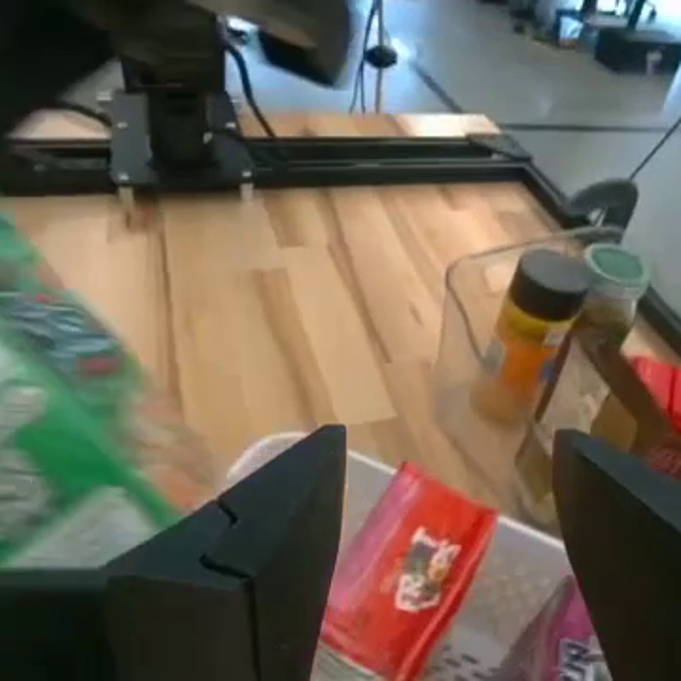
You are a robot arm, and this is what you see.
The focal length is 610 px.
Q: How far should the end effector advance along its axis to be level with the red packet at pixel (409, 570)? (Unit: cm) A rough figure will do. Just the number.
A: 6
